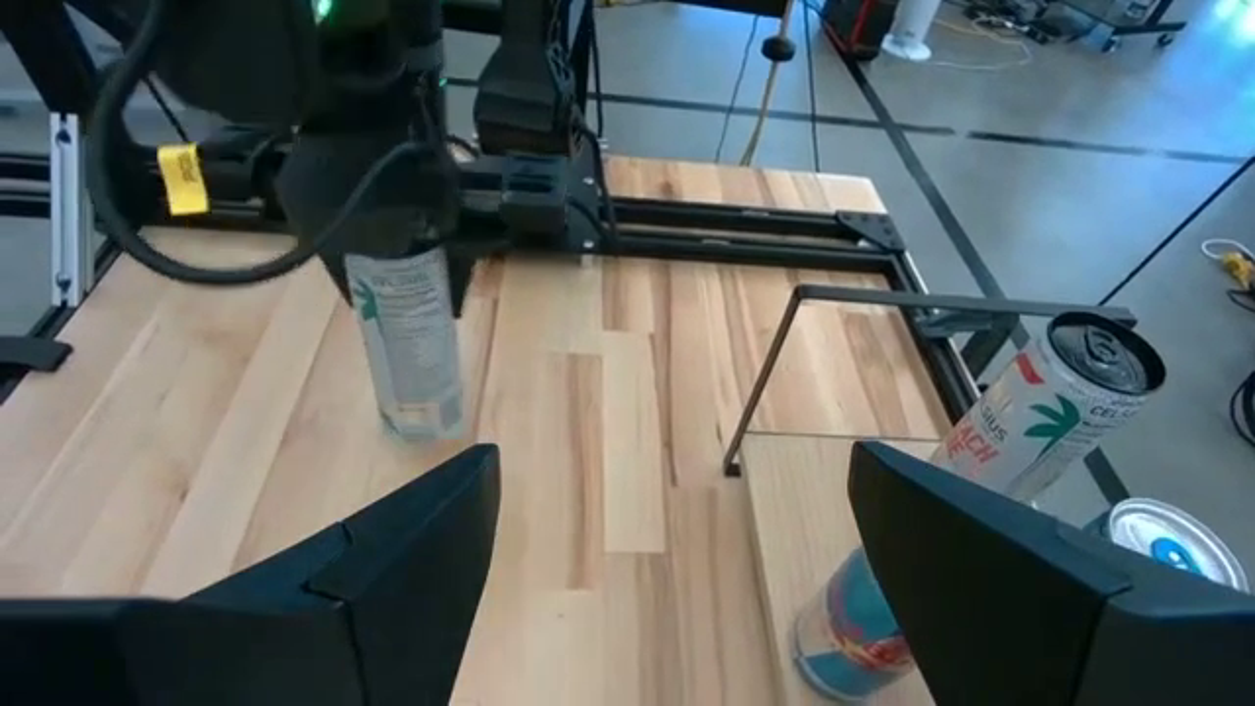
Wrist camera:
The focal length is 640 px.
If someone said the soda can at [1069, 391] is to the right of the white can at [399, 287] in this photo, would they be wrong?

No

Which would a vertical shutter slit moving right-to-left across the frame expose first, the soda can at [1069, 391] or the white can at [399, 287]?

The soda can

